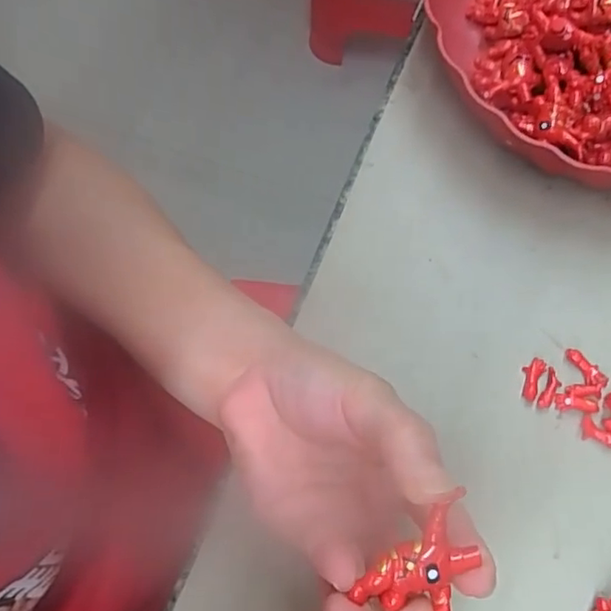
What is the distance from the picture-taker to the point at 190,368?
0.846 ft

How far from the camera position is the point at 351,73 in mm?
1254

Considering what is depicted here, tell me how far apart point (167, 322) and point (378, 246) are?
0.126m

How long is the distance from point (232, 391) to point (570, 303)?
0.196 m

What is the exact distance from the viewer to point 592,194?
326 mm

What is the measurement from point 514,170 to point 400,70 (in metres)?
0.101

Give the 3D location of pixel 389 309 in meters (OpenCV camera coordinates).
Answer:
(0.050, 0.003, 0.325)

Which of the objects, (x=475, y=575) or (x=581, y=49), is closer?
(x=475, y=575)

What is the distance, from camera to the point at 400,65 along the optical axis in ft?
1.223

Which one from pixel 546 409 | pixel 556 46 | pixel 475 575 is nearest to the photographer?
pixel 475 575

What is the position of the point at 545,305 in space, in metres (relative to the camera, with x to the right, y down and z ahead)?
(0.137, 0.000, 0.312)

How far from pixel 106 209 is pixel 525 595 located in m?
0.286

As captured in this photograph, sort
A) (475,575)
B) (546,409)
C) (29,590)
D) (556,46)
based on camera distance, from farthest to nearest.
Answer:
(556,46)
(546,409)
(29,590)
(475,575)

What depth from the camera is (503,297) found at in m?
0.317

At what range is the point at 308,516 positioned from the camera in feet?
0.744

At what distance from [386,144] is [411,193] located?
37mm

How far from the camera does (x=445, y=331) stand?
1.041 feet

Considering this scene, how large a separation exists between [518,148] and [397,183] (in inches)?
2.93

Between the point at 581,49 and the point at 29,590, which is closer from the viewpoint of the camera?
the point at 29,590

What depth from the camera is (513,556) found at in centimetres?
26.8

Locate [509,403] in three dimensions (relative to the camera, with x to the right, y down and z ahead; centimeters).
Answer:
(11.1, 5.3, 29.7)

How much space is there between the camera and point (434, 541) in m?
0.179

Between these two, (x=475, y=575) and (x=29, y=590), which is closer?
(x=475, y=575)
